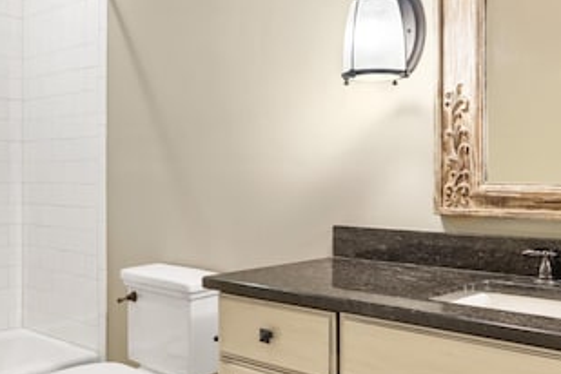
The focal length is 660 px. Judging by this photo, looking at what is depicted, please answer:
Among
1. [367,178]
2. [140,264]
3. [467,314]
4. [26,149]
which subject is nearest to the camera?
[467,314]

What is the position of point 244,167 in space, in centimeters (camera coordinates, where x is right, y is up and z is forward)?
(-13, 7, 239)

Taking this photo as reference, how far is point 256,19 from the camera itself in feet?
7.64

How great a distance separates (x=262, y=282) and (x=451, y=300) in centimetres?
44

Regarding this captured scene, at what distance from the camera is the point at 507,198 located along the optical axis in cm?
169

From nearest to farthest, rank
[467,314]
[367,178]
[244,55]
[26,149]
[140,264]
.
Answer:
[467,314]
[367,178]
[244,55]
[140,264]
[26,149]

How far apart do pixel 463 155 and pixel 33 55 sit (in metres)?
2.43

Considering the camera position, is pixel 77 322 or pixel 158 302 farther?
pixel 77 322

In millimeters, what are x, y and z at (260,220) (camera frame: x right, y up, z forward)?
(-69, -119, 2341)

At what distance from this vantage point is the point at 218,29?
247 centimetres

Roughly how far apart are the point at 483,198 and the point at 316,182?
1.97ft

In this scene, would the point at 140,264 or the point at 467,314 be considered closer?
the point at 467,314

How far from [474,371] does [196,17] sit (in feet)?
5.95

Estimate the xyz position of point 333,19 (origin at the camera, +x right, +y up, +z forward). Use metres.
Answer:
(0.17, 0.54, 2.09)

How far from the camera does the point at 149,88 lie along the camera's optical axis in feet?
9.00

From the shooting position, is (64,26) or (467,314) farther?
(64,26)

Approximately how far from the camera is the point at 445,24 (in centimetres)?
179

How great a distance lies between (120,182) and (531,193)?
1.81 meters

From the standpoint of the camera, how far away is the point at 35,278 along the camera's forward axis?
3.36 meters

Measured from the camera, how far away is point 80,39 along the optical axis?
307 centimetres

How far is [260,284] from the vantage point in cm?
156

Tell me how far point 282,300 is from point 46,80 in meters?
2.27

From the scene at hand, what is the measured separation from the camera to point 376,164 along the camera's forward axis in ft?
6.52
